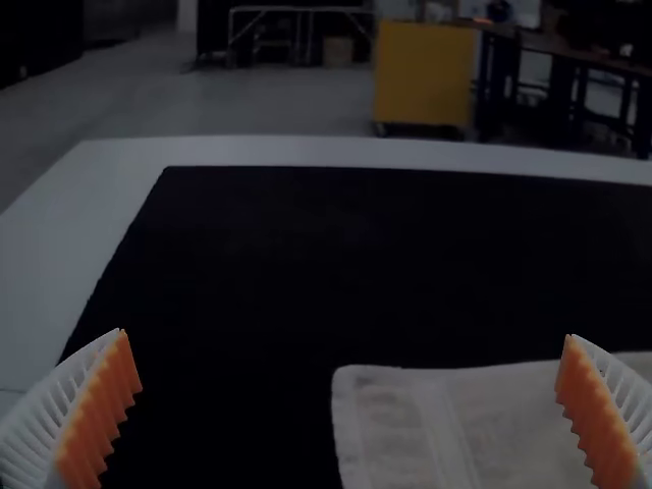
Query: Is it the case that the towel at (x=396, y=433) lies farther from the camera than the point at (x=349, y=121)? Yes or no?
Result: no
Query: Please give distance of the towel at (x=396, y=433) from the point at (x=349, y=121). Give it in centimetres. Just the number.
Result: 419
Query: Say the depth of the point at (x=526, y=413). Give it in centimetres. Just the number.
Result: 40
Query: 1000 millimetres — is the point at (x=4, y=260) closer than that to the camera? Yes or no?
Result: yes
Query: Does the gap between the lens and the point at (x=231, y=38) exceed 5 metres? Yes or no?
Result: yes
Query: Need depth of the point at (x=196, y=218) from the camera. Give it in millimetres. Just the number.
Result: 701
